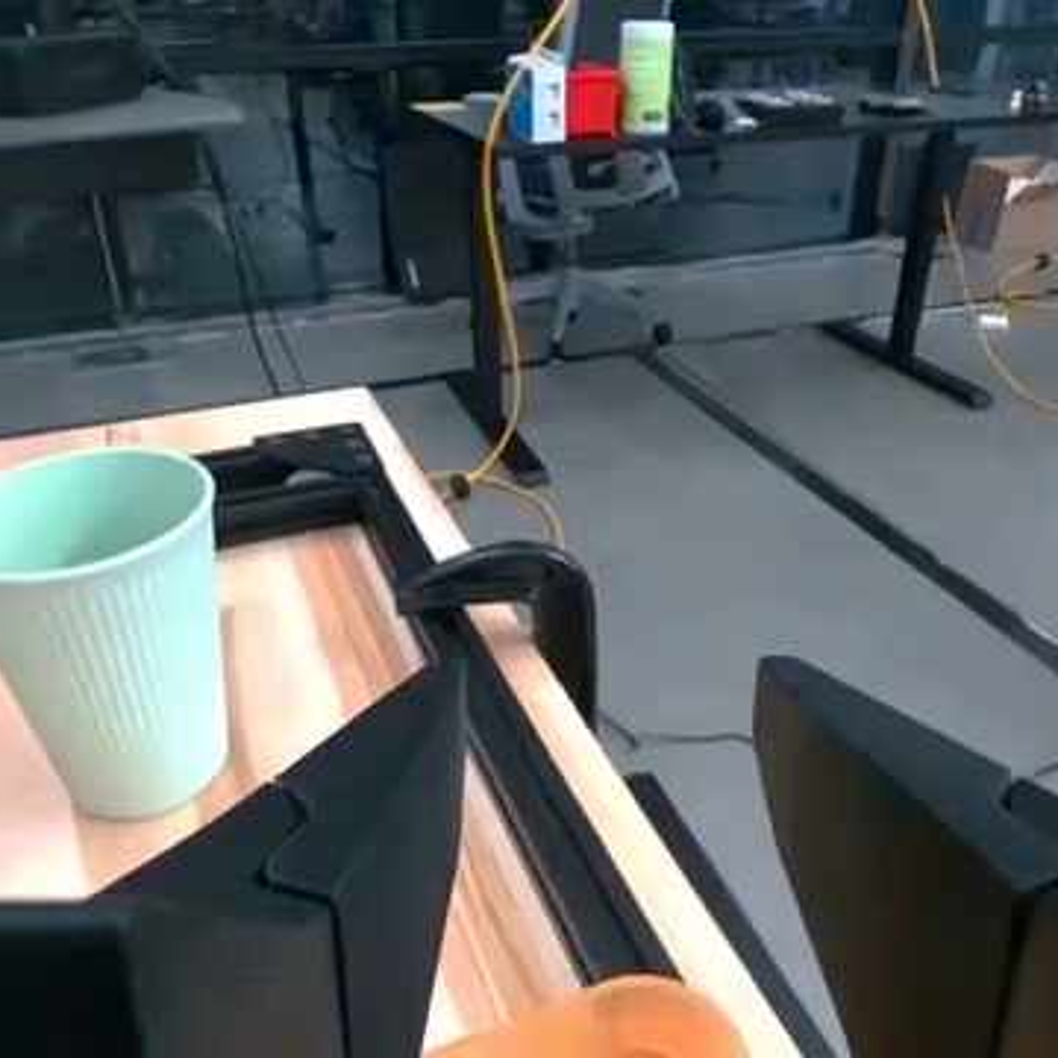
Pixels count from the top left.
the green cup @ (x=69, y=524) distance from viewpoint (cm): 31.7
estimated width of the green cup @ (x=69, y=524) (cm): 6.9
the green cup @ (x=69, y=524) estimated length (cm): 11.9
